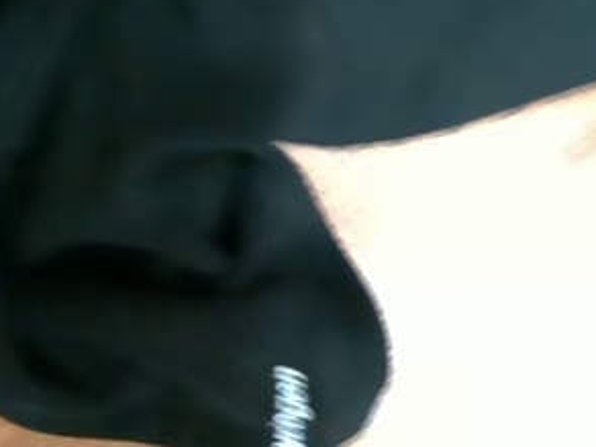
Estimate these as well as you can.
Could you check if pixel (554,168) is closer to the camera than 43 cm? Write 1 for yes and 0 for no.
1
I need to know if pixel (368,211) is closer than 60 cm to the camera. Write 1 for yes and 0 for no.
1
Figure out the depth difference between pixel (568,333) and the closer pixel (3,350)
(Unit: centimeters)
Roughly 6.1 cm
Looking at this photo, what's the depth of pixel (258,5), in centimeters?
Roughly 18.5 cm
Give me the range from the camera to pixel (313,223). (Unit: centimeters)
Roughly 21.8 cm
Find out if pixel (94,235) is farther than 40 cm from the camera
Write 1 for yes and 0 for no.
0
How distant is pixel (568,333) from pixel (258,5), in centimeters?
Roughly 17.2 cm
